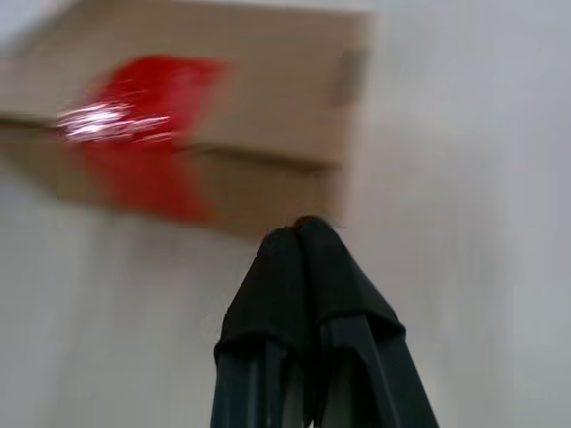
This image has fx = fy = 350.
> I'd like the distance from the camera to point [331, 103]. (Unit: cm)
Roughly 11.9 centimeters
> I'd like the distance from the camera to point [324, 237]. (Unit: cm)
Roughly 7.7 centimeters
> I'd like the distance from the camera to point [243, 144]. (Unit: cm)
Roughly 10.8 centimeters
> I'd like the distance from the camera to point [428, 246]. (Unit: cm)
Roughly 14.8 centimeters
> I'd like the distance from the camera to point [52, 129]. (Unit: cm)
Roughly 11.8 centimeters
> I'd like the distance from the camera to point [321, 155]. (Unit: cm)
Roughly 10.6 centimeters
